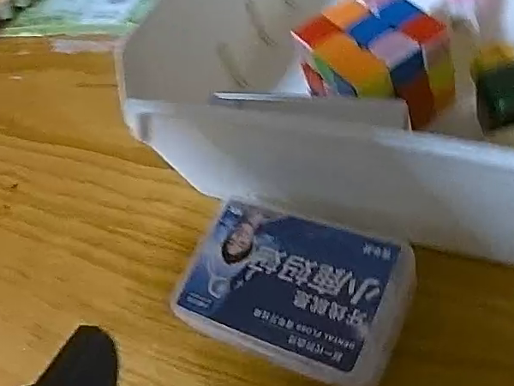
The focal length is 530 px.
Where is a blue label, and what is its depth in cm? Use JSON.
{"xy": [296, 285], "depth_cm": 19.7}
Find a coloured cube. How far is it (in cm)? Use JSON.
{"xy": [372, 45], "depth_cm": 22.9}
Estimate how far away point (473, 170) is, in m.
0.16
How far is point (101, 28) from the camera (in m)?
0.40
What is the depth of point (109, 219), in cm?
28.4
